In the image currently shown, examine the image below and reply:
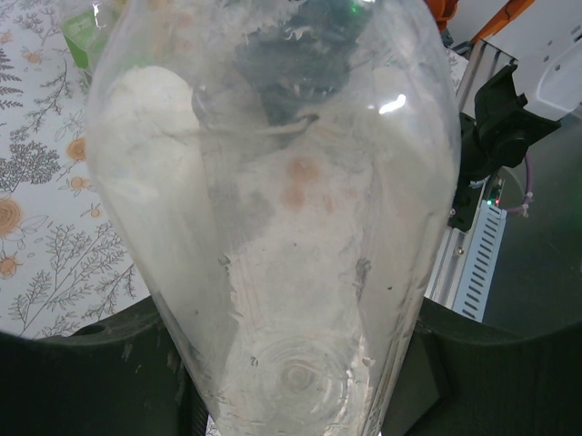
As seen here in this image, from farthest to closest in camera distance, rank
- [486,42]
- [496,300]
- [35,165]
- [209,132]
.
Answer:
[486,42] > [496,300] > [35,165] > [209,132]

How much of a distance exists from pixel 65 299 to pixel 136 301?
0.064 meters

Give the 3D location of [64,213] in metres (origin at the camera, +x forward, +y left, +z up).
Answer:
(0.366, 0.232, 0.006)

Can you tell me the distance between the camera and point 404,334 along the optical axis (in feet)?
0.263

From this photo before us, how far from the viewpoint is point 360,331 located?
8.1 cm

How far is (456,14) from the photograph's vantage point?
0.644 meters

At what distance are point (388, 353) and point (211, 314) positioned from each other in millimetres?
42

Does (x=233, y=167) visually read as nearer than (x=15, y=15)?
Yes

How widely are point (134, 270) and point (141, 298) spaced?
3.1 centimetres

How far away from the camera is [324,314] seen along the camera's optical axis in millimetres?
80

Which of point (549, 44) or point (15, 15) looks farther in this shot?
point (15, 15)

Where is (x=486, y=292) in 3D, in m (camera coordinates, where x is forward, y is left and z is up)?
(0.442, -0.250, -0.093)

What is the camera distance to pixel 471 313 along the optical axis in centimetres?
42.6

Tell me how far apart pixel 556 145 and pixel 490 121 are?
0.293m

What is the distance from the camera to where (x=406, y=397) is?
0.254 feet

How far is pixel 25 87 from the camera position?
41.3 centimetres

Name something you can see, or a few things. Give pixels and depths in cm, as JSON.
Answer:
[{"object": "green bottle", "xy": [86, 27], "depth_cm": 35.1}]

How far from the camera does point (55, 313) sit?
0.328 m
